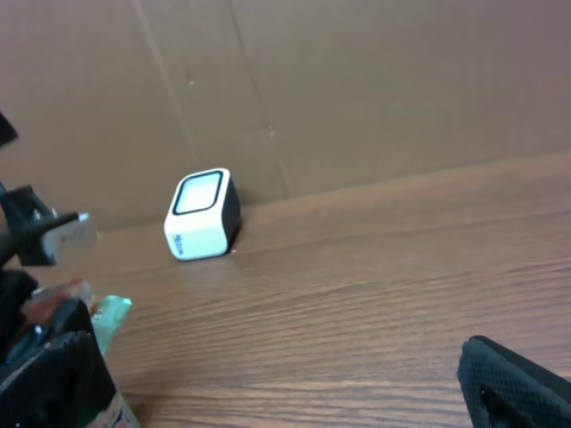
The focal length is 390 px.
From where the camera stands, is the spot at pixel column 551, row 216 or the cardboard wall at column 400, row 82 closer? Return JSON. -> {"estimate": "spot at pixel column 551, row 216"}
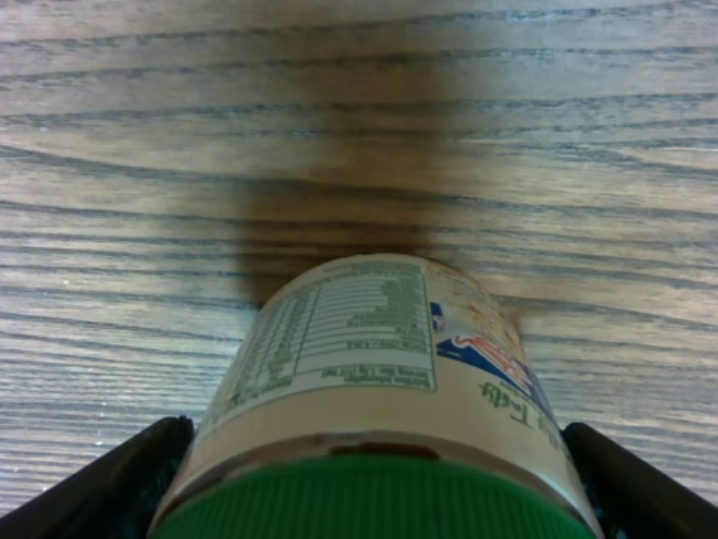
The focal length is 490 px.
From where the camera stands, is the white printed label at column 352, row 336 or the spot at pixel column 599, row 280 closer? Return JSON. -> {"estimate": "white printed label at column 352, row 336"}
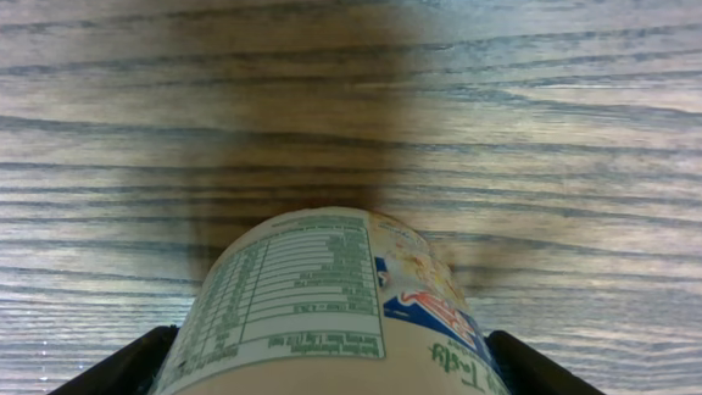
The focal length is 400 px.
From where the camera stands, is the spot at pixel column 355, row 333 or the spot at pixel column 345, row 157 closer? Return JSON. -> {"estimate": "spot at pixel column 355, row 333"}
